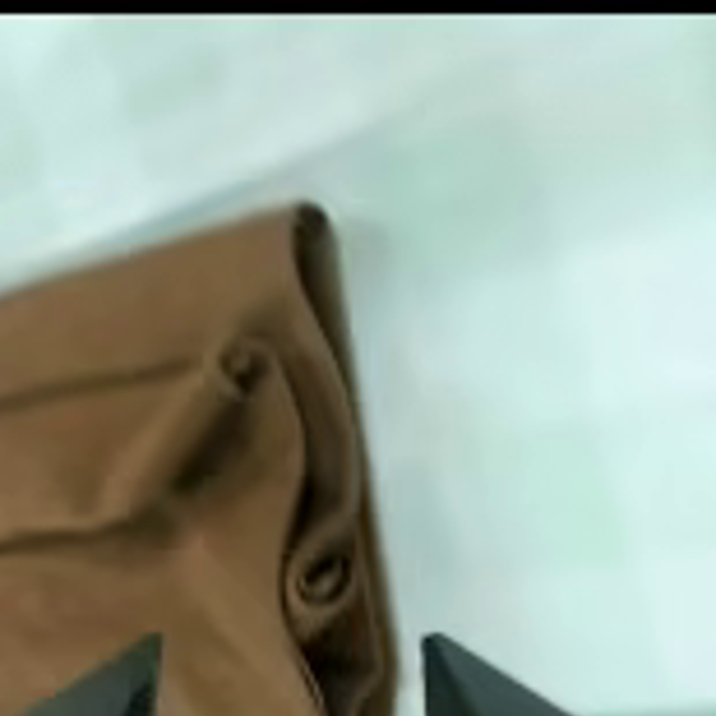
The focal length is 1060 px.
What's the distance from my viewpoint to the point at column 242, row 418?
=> It's about 303 millimetres away.
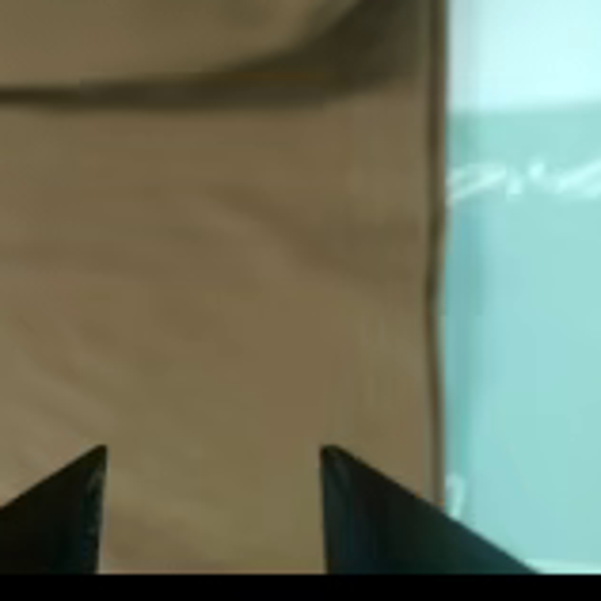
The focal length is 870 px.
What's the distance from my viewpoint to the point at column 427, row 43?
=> It's about 222 millimetres away.
